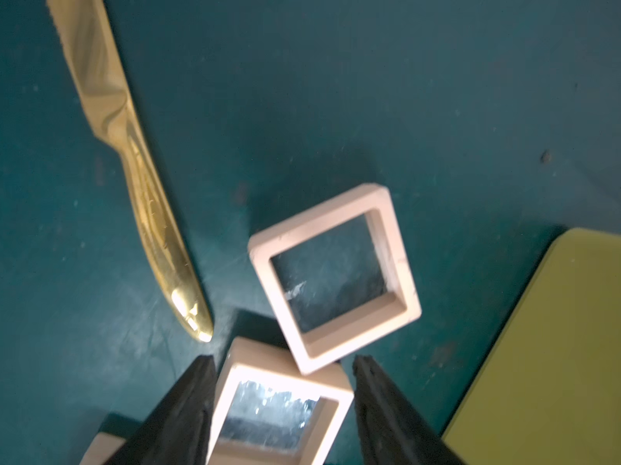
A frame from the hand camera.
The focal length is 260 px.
<question>Straight-line distance, the point at (335,233) to the beige box seen at (271,406)? [millimetres] Roughly is fine. Tell me briefly.</question>
<answer>Looks like 103 millimeters.</answer>
<question>how far away is the gold knife seen at (143,193) from the camera in this shot
[millimetres] Roughly is fine. Answer in a sentence.</question>
<answer>It's 109 millimeters away.</answer>
<question>depth of the beige box seen at (271,406)
[millimetres] Roughly is fine. Tell me briefly.</question>
<answer>Maybe 154 millimeters.</answer>
<question>The point at (335,233) nearer to the lens than the point at (558,191)?</question>
<answer>Yes.</answer>
<question>What's the depth to the point at (437,136)? [millimetres] Roughly is fine. Tell me briefly.</question>
<answer>Maybe 143 millimeters.</answer>
<question>What distance is the point at (200,68) from the camera at? [millimetres] Roughly is fine. Tell me briefly.</question>
<answer>108 millimeters, roughly.</answer>
<question>Is it the point at (440,418) or the point at (312,190) that's farther from the camera? Answer in a sentence.</question>
<answer>That's the point at (440,418).</answer>
<question>camera to the point at (351,207) distance pls
[millimetres] Roughly is fine. Tell me briefly.</question>
<answer>Depth: 118 millimeters.</answer>
